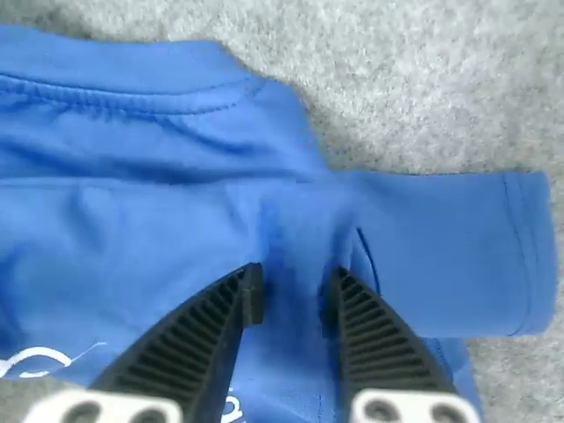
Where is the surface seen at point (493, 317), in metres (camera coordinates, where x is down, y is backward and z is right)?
(0.042, -0.160, 0.081)

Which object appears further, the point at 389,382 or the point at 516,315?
the point at 516,315

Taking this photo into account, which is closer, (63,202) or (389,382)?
(389,382)

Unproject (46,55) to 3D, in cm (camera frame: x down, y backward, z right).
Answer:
(-5.6, -14.1, -8.7)

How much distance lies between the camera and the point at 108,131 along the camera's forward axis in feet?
0.492

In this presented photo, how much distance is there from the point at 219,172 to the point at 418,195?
7.8cm

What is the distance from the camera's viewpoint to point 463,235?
0.158 m

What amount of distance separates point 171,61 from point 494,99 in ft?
0.421

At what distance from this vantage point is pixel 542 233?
0.525ft

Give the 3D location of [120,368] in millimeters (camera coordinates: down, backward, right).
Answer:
(33, -83, -35)

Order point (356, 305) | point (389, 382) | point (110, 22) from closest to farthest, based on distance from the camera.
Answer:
point (389, 382), point (356, 305), point (110, 22)

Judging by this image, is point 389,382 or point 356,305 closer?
point 389,382

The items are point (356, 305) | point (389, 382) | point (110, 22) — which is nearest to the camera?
point (389, 382)

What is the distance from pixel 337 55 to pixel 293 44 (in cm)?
1.8

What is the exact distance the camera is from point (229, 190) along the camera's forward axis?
5.89 inches

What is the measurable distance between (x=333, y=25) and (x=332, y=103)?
0.029 m

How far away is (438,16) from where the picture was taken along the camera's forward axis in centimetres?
15.2

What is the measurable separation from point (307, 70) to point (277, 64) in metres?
0.012

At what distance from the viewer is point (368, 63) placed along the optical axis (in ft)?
0.515

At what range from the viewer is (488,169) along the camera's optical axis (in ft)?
0.563

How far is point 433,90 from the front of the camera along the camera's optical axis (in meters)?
0.161

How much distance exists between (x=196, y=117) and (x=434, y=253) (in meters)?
0.106

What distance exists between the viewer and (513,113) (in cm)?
16.5
